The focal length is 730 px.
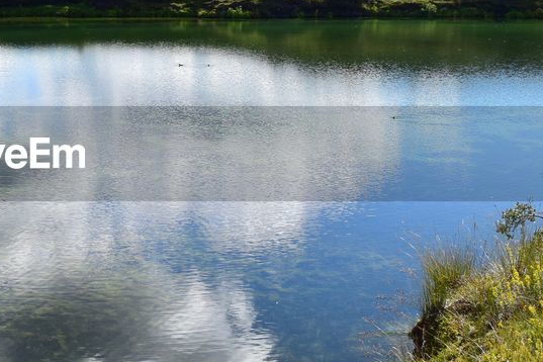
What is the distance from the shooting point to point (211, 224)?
30.4 metres

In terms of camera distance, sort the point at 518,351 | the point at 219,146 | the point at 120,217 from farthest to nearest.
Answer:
the point at 219,146 → the point at 120,217 → the point at 518,351

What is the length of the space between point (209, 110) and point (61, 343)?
38456 millimetres

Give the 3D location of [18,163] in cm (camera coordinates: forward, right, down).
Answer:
(3982, -1429, -97)

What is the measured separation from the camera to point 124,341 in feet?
66.8

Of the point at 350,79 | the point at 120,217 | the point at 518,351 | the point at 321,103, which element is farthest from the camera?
the point at 350,79

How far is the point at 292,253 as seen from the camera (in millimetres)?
27584

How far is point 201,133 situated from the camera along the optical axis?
48.6 meters

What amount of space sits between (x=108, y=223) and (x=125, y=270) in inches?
204

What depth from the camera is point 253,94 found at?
213 feet

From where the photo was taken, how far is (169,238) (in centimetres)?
2868

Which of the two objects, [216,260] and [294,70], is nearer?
[216,260]

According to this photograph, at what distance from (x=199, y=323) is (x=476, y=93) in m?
49.5

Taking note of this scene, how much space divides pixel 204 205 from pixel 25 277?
10.4 meters

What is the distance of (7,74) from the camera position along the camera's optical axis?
7441 centimetres

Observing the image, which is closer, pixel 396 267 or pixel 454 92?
pixel 396 267

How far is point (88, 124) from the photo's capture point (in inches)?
1980

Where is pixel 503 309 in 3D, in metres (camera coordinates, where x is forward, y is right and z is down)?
(16.13, 4.52, 2.58)

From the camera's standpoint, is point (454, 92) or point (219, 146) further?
point (454, 92)

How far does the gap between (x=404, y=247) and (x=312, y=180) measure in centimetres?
945

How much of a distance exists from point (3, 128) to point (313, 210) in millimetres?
25938

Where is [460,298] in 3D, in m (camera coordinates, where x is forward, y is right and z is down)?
(18.19, 4.20, 2.69)

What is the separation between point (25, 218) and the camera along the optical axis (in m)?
30.3
